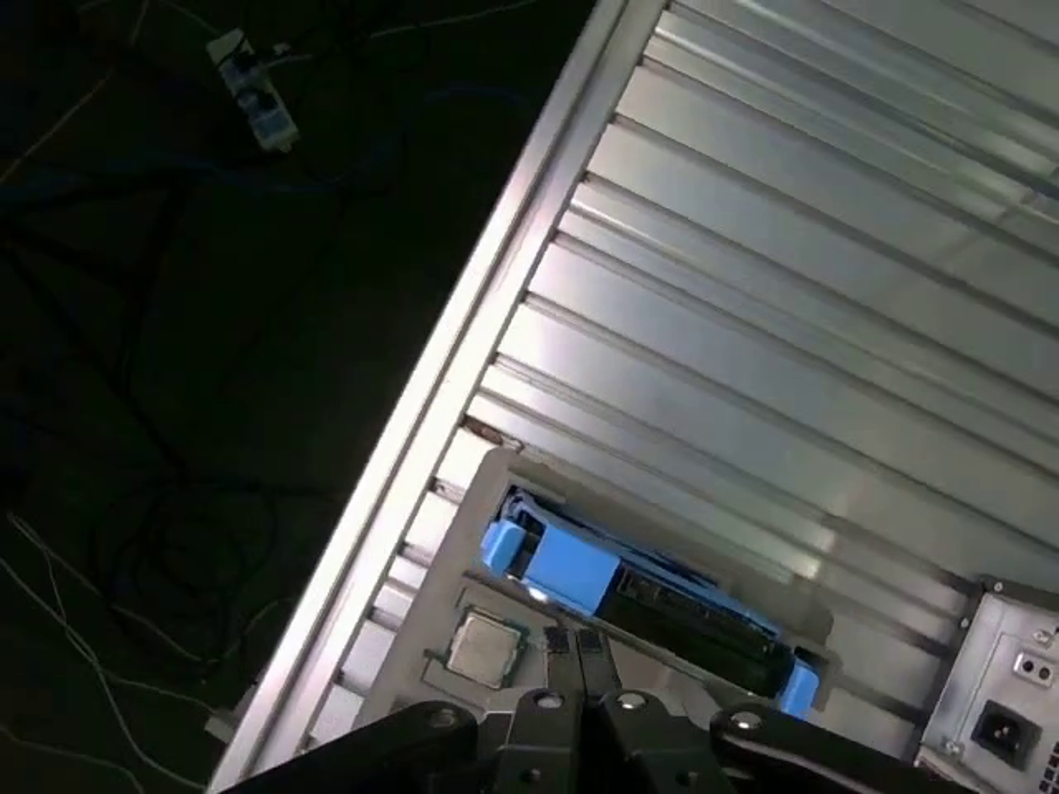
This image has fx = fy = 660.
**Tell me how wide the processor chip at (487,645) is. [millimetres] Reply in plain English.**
35 millimetres, roughly.

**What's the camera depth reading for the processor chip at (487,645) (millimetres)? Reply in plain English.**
It's about 344 millimetres away.

